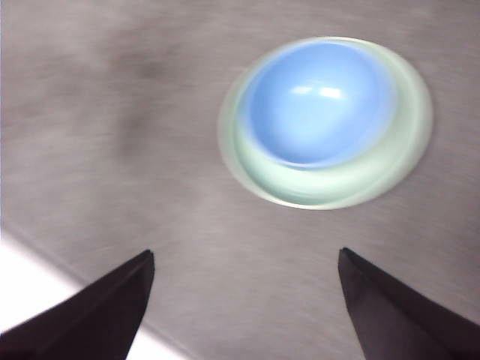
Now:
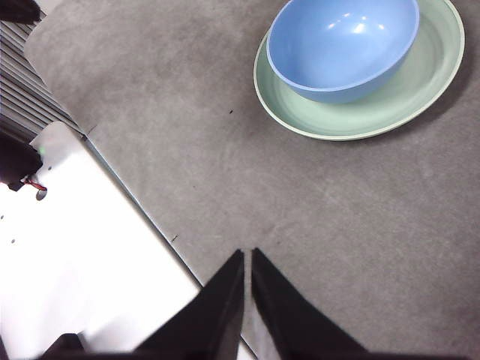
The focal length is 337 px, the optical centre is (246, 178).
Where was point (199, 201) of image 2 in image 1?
[88, 221]
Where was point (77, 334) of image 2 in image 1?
out of view
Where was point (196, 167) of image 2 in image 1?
[78, 192]
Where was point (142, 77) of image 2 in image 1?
[6, 121]
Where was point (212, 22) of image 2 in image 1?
[67, 59]
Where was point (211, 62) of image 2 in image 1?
[73, 95]
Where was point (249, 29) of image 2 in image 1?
[103, 60]
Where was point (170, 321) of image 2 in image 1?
on the gripper
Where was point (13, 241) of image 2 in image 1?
out of view
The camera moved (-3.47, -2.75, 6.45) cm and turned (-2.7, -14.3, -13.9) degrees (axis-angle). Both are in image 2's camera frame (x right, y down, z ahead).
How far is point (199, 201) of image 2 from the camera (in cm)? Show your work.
Same point in image 1: (88, 221)
Lens distortion: small
With the camera's turn undone = (88, 221) rotated by (2.7, 14.3, 13.9) degrees = (178, 176)
Parallax in y = 176 − 201 = -25 px
Pixels from centre = 176 − 178 = -2 px
Depth = (focal length × move down − pixels from centre × move ahead) / parallax = (337 × (-2.75) − (-2) × 6.45) / (-25) = (-926.75 − (-12.9)) / (-25) = -913.85 / (-25) = 36.6 cm
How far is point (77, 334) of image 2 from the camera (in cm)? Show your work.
Same point in image 1: out of view, so can't triangulate
Estimated depth ≈ 35.7 cm
